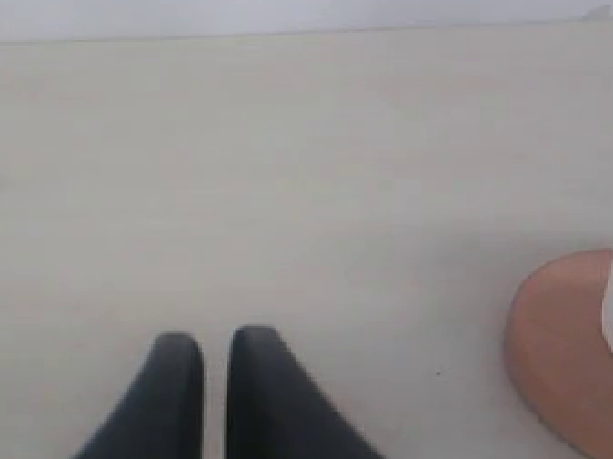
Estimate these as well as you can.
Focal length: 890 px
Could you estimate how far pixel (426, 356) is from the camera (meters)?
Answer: The camera is 0.384 m from pixel (426, 356).
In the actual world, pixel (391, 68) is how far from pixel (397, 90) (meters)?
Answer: Around 0.033 m, point to point.
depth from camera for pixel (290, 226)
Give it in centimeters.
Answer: Roughly 45.7 cm.
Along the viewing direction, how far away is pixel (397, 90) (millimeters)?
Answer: Around 597 mm.
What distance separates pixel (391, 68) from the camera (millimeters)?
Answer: It's roughly 624 mm from the lens.
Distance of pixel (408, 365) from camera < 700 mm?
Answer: yes
